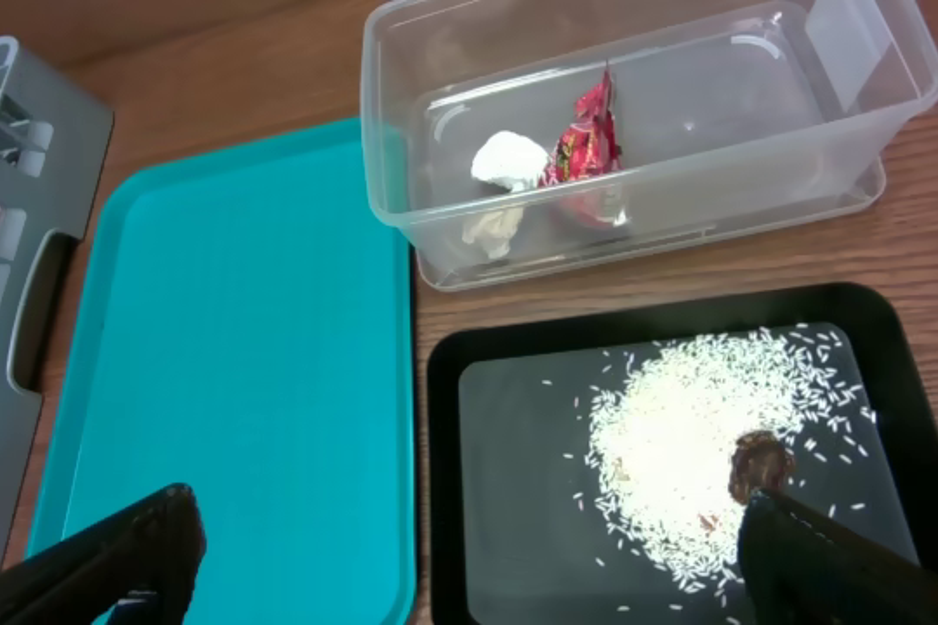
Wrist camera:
**Question:** Is the rice at (680, 453) less than 61 centimetres from where the fingers end?
**Answer:** Yes.

**Question:** To get the tool pointing straight at the black tray at (499, 556), which way do I go and by how much? Measure in centimeters.
**Answer:** Right 1.8 centimetres, down 21.2 centimetres.

**Question:** Gripper vs the red wrapper at (586, 141) in the camera picture: move up or move down to point straight at it?
**Answer:** Up.

**Question:** Would the gripper have to move left or right to meet the paper scrap at (508, 160)?
**Answer:** Right.

